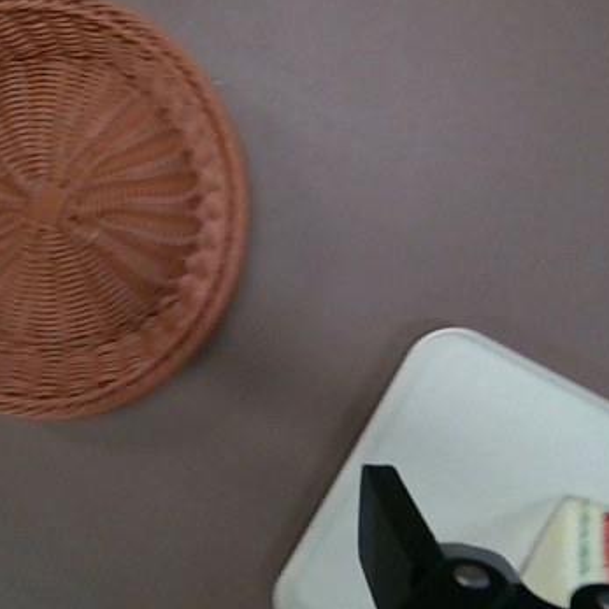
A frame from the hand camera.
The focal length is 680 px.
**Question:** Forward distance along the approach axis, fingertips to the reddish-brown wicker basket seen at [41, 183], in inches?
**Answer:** roughly 13.9 in

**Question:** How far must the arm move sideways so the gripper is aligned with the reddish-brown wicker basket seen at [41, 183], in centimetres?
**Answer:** 11.4 cm to the left

